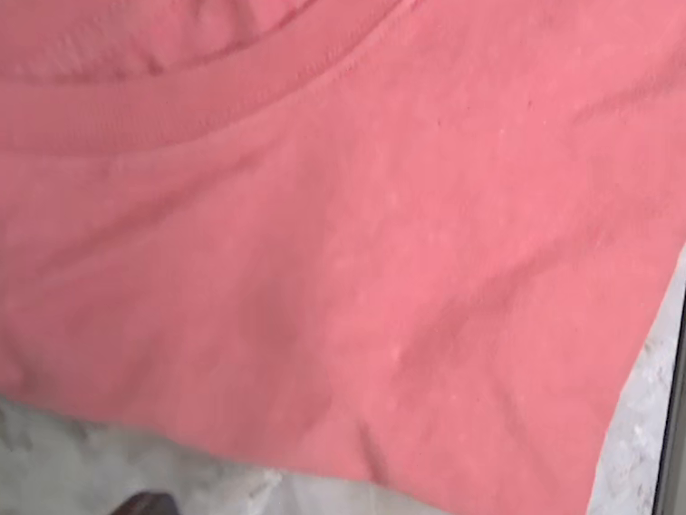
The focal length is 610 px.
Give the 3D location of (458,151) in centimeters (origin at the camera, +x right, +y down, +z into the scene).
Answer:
(3.7, -3.2, 19.2)

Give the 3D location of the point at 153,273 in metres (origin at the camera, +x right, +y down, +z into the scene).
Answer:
(-0.050, 0.003, 0.191)

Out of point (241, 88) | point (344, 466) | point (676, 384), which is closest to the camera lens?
point (241, 88)

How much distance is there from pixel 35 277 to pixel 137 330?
0.093 feet

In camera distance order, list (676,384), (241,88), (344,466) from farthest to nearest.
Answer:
(676,384)
(344,466)
(241,88)

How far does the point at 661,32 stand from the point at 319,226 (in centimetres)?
14.1

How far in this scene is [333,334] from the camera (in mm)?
197

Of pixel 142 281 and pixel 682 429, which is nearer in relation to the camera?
pixel 142 281

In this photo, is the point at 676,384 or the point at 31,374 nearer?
the point at 31,374

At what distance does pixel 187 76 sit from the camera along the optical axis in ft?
0.602

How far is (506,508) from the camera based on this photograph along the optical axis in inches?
8.27

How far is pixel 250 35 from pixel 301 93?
2.1 cm

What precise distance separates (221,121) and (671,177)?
0.509ft

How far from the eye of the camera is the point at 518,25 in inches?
7.54

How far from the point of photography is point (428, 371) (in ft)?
0.656

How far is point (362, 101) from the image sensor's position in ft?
0.618

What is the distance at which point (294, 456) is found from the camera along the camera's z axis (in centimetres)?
20.4

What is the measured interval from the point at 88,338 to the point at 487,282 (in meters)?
0.115

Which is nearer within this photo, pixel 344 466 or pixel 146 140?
pixel 146 140

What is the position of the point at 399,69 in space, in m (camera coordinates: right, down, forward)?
(0.018, -0.055, 0.188)

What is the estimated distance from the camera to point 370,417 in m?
0.200

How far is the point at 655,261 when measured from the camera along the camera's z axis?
0.205 m
